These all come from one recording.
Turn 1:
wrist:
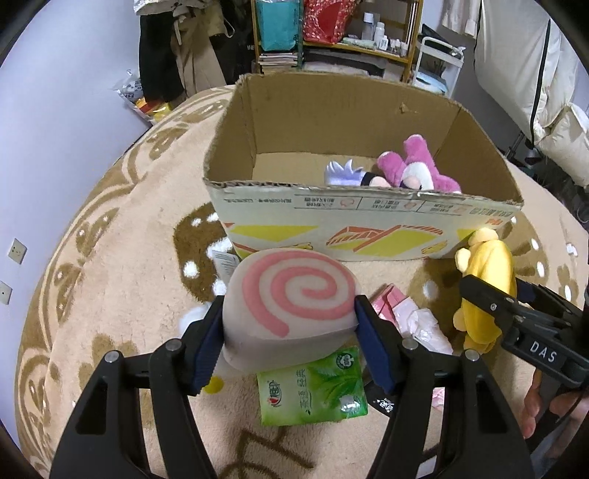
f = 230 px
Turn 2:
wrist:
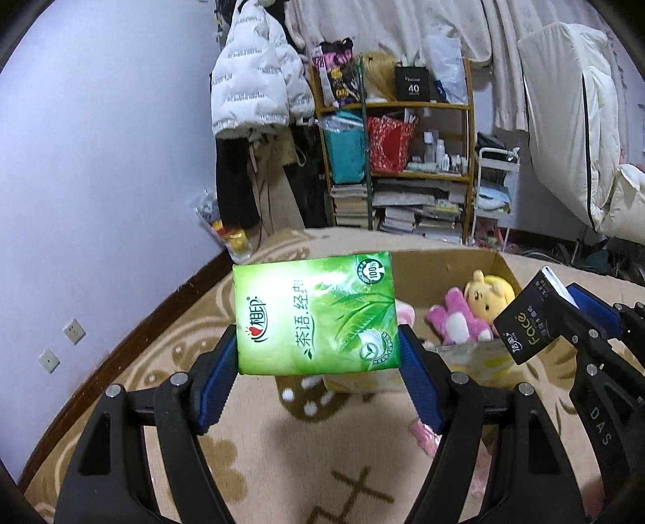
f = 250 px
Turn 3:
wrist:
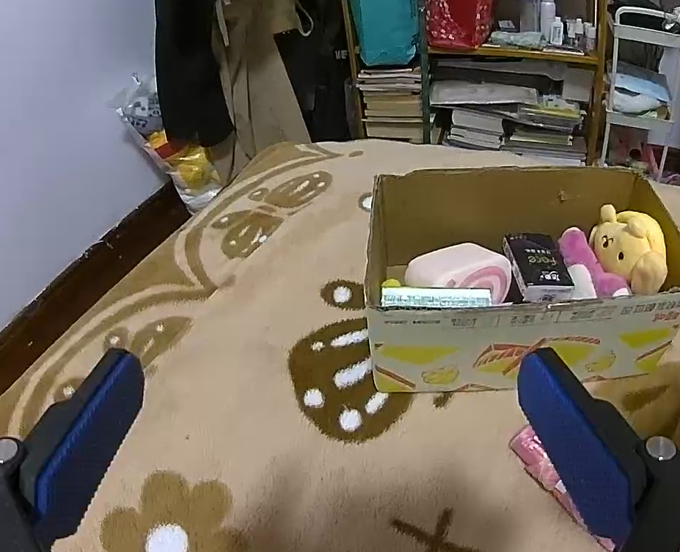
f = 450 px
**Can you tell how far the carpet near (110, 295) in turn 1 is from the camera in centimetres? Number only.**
18.2

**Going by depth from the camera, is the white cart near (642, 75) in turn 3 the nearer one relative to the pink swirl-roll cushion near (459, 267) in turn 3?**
no

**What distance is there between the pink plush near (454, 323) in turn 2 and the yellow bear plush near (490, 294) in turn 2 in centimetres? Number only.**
6.1

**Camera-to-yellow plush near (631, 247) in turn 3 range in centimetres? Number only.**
30.0

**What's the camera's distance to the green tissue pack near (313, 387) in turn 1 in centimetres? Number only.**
12.8

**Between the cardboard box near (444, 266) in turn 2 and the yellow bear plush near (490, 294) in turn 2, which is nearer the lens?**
yellow bear plush

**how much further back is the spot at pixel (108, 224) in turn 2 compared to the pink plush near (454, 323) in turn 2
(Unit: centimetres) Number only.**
47.9

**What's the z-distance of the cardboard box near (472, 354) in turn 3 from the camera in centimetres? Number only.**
30.0

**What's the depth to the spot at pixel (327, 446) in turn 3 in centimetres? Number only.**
32.2

